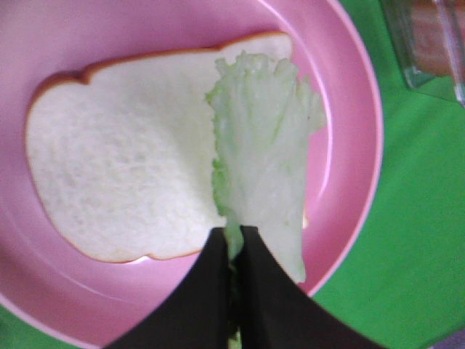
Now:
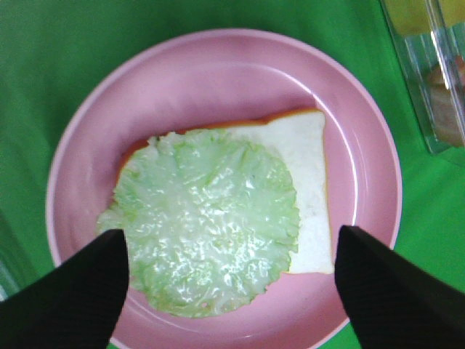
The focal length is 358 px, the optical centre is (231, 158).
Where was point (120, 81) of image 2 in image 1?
out of view
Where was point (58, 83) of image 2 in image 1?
out of view
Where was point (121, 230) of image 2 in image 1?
on the gripper
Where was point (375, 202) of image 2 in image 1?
[351, 144]
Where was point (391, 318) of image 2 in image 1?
on the gripper
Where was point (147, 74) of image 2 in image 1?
out of view
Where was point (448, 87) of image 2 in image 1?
[436, 1]
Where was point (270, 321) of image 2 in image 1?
hidden
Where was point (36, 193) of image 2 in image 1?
out of view
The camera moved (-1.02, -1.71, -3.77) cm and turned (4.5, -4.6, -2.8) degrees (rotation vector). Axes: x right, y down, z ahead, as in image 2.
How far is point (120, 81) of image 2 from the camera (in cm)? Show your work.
In image 1: out of view, so can't triangulate
Depth ~ 18.3 cm
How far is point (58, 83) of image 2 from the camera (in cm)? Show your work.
In image 1: out of view, so can't triangulate
Depth ~ 20.6 cm
